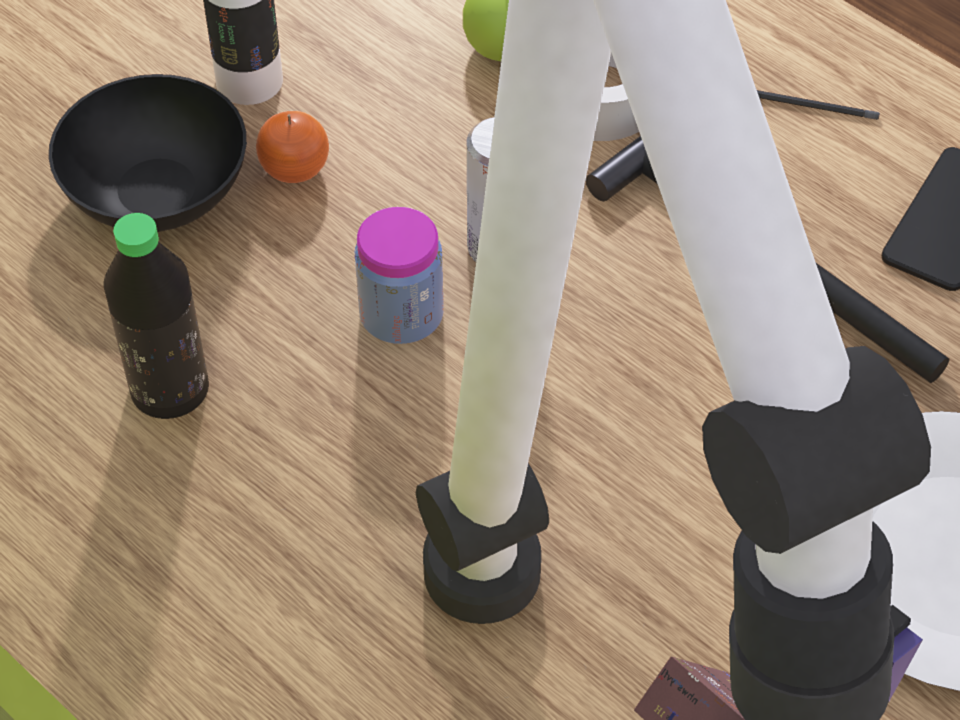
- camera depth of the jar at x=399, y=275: 149 cm
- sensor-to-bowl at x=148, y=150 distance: 168 cm
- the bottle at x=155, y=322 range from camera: 142 cm
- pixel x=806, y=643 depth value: 86 cm
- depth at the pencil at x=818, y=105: 171 cm
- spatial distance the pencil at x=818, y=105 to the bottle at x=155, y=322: 64 cm
